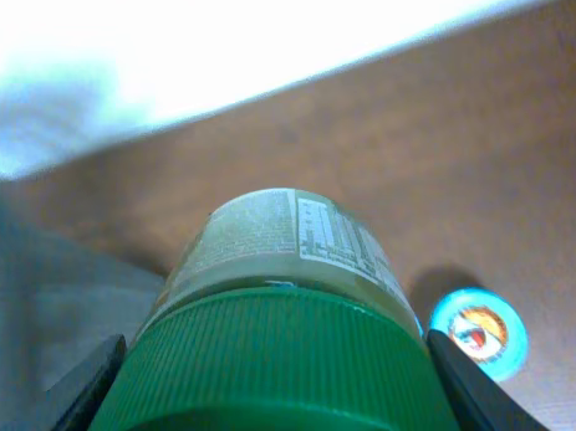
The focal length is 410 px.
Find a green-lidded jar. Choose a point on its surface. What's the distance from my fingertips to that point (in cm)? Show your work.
Where the fingertips would meet: pixel (270, 354), depth ≈ 9.5 cm
Green-lidded jar: pixel (270, 357), depth ≈ 5.8 cm
Forward = object depth - fingertip depth = 5.8 - 9.5 = -3.7 cm
Right of the fingertips ≈ 0.0 cm
Down from the fingertips ≈ -1.3 cm
Total distance = sqrt(forward^2 + right^2 + down^2) = sqrt((-3.7)^2 + 0.0^2 + (-1.3)^2) = 3.9 cm
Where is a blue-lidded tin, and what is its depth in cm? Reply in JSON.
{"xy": [475, 317], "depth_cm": 34.4}
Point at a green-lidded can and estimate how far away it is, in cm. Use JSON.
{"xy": [281, 237], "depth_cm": 8.9}
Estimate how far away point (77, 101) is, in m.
0.421
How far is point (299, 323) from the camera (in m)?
0.064
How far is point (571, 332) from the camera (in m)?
0.352
